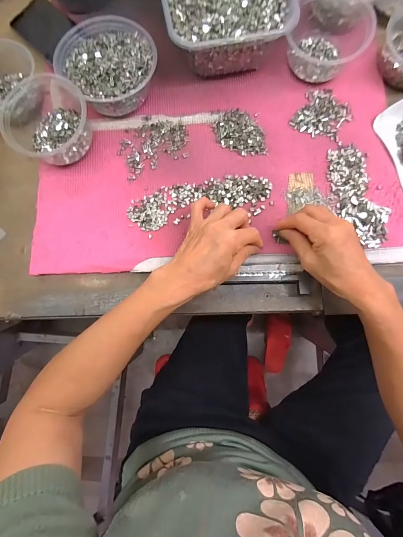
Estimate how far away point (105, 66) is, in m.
0.38
